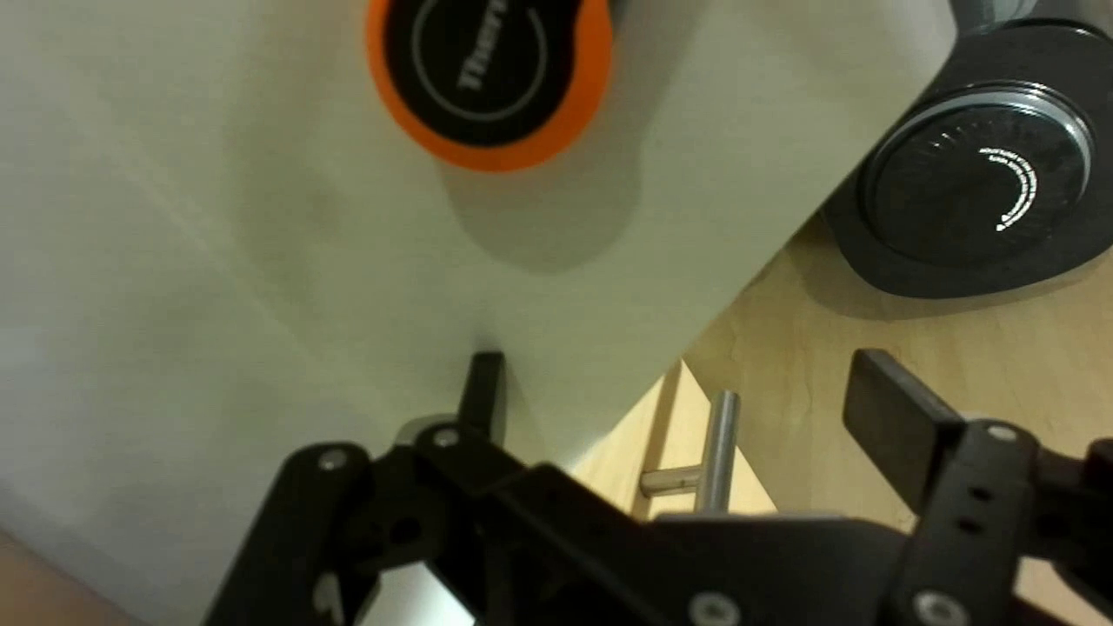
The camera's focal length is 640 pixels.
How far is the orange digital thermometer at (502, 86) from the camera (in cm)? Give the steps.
Actual size ≈ 3.9 cm
Endpoints: (376, 86), (605, 86)
Apparent size = 605 − 376 = 229 px
Depth = focal length × actual size / apparent size = 640 × 3.9 / 229 = 10.9 cm
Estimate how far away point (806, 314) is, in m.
0.701
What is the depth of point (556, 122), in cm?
11.0
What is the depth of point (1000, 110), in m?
0.443
